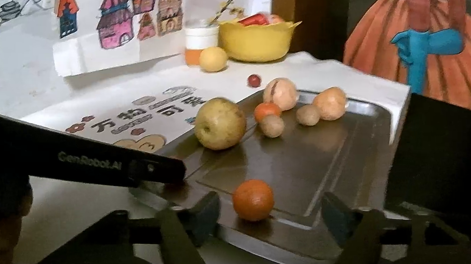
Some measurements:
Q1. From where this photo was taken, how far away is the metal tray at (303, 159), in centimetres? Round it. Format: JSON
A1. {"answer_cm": 26}

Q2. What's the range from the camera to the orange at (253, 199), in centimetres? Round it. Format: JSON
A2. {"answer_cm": 17}

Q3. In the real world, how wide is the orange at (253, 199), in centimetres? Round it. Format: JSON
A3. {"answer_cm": 3}

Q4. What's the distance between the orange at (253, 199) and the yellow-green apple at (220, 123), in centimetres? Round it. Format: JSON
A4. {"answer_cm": 10}

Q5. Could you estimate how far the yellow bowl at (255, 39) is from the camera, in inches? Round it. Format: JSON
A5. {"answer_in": 22}

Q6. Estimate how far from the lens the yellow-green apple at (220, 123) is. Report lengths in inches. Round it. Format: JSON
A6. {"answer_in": 10}

